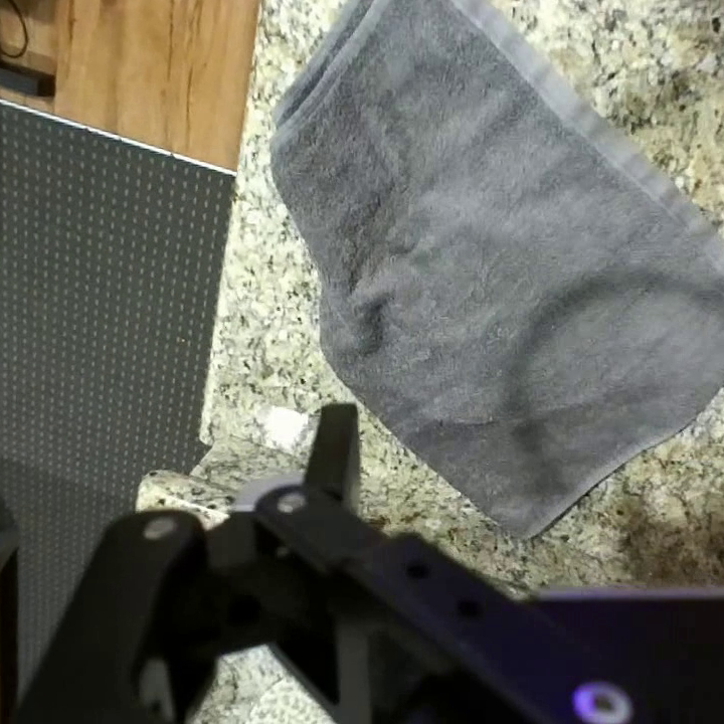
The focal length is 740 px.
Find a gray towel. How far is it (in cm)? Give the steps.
Pixel: (548, 313)
Opposite edges: (304, 70), (660, 441)
Span in the image = sqrt((660 - 304)**2 + (441 - 70)**2) = 514 px
True span ~ 40.4 cm
Distance = focal length * true span / span in the image = 740 * 40.4 / 514 = 58.2 cm
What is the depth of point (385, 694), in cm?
10.2
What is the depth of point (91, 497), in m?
1.96
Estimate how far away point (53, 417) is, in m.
1.87
